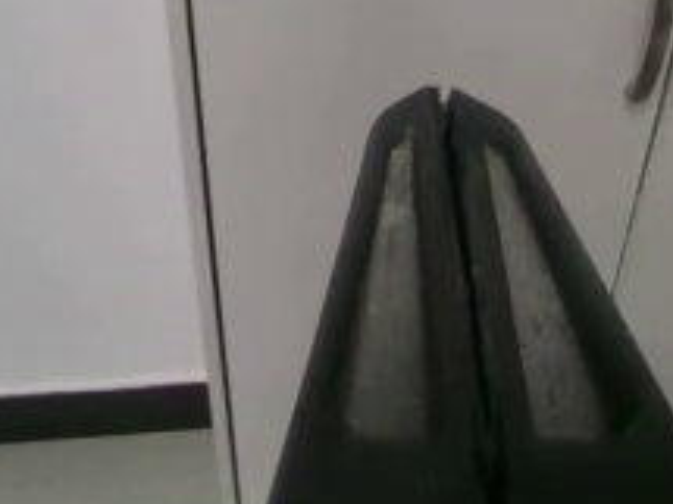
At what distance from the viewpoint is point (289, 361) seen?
68.0 cm

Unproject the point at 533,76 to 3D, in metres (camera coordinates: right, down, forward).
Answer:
(0.107, -0.096, 0.547)

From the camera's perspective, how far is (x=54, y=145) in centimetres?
91.0

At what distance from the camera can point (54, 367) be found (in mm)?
1115

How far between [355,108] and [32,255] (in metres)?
0.56

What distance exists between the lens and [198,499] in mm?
1128

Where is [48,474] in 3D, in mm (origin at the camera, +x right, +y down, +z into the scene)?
(-318, 242, 1153)

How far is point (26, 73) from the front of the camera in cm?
85.5

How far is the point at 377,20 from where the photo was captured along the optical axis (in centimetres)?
50.6

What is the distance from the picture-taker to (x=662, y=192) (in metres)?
0.62

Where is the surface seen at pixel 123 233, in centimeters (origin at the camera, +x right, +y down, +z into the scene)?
(-20.7, -2.0, 99.4)

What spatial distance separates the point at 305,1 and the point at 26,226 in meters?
0.57

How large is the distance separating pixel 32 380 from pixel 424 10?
0.77m

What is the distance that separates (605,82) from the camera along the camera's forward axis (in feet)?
1.84

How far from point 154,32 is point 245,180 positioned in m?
0.33

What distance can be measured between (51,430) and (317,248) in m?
0.67

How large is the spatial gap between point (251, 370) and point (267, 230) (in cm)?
12.7

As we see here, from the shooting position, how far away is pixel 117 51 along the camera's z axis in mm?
849
